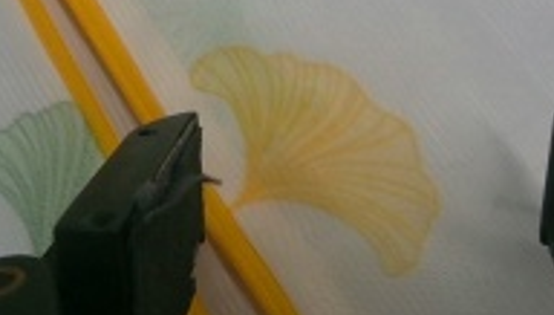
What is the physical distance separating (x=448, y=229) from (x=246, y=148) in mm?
42

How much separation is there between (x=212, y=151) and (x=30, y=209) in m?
0.04

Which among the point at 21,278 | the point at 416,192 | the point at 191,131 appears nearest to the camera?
the point at 21,278

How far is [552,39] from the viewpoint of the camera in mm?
125

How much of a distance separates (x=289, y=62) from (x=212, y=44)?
1.7 centimetres

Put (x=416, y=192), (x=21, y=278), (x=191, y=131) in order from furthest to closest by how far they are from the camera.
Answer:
(x=416, y=192)
(x=191, y=131)
(x=21, y=278)

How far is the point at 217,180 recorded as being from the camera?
0.12m

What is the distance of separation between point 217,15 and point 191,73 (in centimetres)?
1.4

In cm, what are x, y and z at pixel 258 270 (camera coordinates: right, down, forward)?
(-0.3, 2.1, 11.9)

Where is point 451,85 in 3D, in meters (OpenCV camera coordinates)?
(0.036, -0.015, 0.125)

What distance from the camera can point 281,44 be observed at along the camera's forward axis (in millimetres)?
130

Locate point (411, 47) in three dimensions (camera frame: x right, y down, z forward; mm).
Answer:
(28, -23, 127)

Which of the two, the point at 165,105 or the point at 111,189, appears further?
the point at 165,105

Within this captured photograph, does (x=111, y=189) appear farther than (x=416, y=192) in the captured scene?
No

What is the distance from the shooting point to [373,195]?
12.1 centimetres

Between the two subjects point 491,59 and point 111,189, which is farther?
point 491,59

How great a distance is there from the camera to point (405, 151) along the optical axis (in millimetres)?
122

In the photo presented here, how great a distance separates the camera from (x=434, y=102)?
124 mm

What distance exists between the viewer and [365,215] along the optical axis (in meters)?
0.12

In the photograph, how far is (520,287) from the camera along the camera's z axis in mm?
114

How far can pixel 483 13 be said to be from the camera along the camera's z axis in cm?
12.8

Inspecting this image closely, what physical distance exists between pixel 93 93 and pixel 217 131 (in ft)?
0.09

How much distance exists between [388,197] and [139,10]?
66mm
